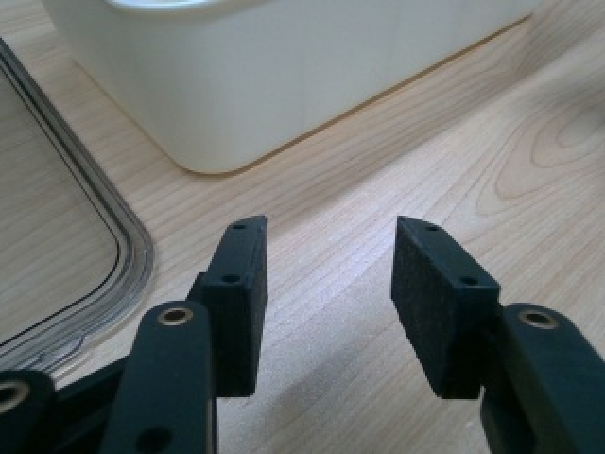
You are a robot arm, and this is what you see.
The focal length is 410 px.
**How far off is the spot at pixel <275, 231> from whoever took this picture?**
I'd estimate 16.5 centimetres.

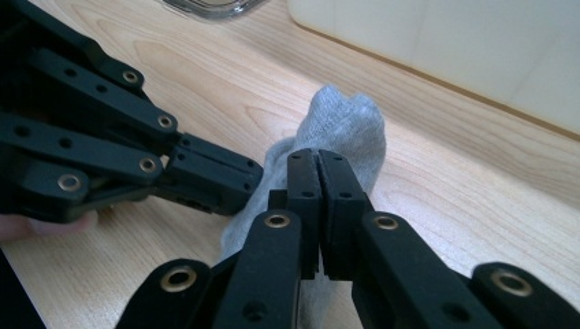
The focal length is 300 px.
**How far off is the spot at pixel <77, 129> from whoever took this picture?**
I'd estimate 11.4 centimetres.

